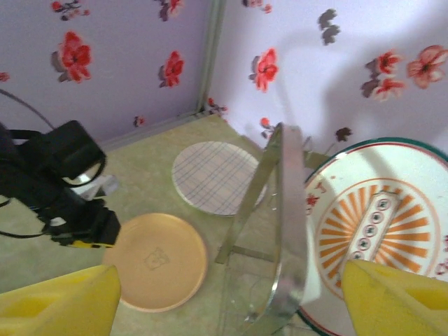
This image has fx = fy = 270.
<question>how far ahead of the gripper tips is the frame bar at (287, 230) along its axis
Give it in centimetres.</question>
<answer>8.8</answer>
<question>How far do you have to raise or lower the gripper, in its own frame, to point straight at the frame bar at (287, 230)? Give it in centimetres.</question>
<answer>4.9 down</answer>
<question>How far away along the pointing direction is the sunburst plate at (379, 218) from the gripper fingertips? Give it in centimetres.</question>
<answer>12.5</answer>
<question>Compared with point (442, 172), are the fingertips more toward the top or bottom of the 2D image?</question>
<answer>bottom</answer>
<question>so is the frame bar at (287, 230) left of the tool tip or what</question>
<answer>no</answer>
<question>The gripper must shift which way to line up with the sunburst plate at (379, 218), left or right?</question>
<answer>right</answer>
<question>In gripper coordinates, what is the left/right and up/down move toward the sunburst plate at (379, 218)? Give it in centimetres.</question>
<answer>13.0 to the right; 6.4 down</answer>
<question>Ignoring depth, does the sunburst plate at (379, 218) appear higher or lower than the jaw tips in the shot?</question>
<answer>higher</answer>
